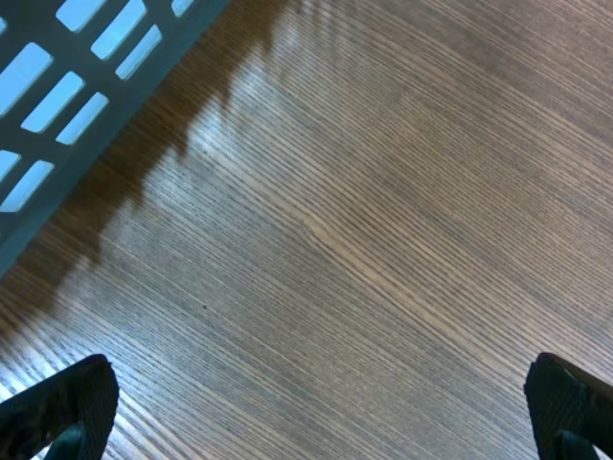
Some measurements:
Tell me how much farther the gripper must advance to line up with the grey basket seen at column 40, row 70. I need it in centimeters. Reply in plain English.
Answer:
Looking down the gripper's axis, the fingertips are behind the grey basket seen at column 40, row 70 by 7.8 centimeters.
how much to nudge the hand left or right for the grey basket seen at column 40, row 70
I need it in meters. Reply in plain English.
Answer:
The left/right displacement of the grey basket seen at column 40, row 70 relative to the tool tip is 0.096 meters to the left.
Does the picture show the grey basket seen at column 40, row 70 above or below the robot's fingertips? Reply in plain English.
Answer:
The grey basket seen at column 40, row 70 appears above the robot's fingertips in the picture.
